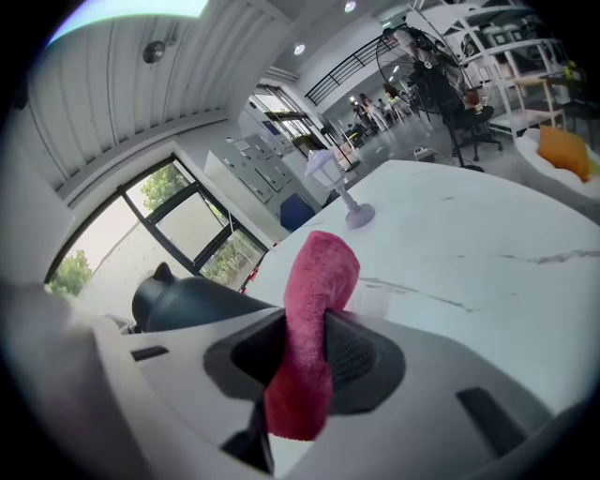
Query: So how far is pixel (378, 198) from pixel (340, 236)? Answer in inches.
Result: around 5.7 in
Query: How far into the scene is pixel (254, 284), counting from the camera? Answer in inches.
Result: around 20.7 in
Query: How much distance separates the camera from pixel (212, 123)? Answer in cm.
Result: around 178.7 cm
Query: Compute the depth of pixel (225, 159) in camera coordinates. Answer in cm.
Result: around 137.6 cm
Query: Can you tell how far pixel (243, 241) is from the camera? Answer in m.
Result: around 2.090 m
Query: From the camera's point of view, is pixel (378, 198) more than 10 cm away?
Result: yes
